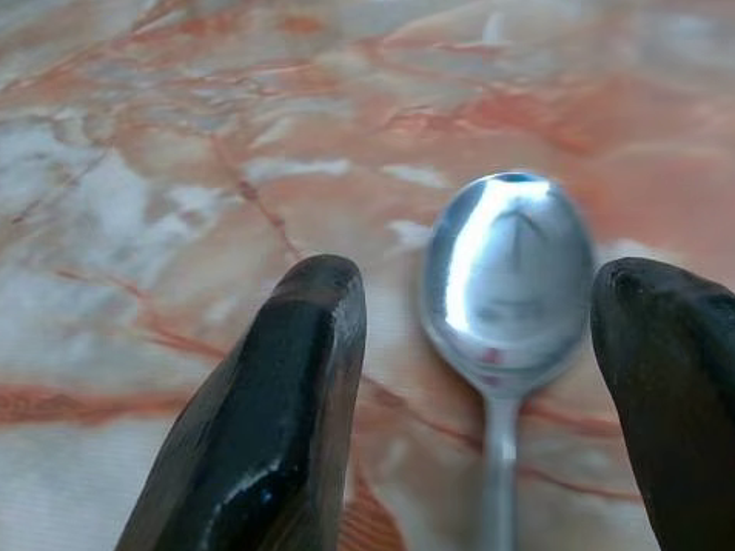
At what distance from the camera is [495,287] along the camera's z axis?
0.449 feet

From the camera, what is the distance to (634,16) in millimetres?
245

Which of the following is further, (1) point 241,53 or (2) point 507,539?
(1) point 241,53

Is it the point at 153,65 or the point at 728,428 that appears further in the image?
the point at 153,65

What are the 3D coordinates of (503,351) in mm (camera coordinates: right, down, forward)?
(28, 16, 128)

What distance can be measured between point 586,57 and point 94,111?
19.8cm

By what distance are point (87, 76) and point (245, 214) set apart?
15.7 cm

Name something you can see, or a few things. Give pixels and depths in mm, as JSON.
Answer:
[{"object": "shiny silver metal spoon", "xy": [506, 342], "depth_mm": 129}]

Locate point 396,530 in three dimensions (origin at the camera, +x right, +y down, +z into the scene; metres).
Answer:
(0.005, 0.047, 0.113)

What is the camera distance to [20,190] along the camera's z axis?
0.754ft

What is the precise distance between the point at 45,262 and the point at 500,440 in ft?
0.50

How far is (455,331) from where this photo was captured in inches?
5.15

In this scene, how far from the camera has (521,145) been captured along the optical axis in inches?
7.70

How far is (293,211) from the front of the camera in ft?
0.63

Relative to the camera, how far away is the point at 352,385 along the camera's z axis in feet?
0.28

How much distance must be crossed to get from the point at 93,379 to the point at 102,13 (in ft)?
0.92

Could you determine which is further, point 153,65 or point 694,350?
point 153,65

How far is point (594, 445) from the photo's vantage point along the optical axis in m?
0.12
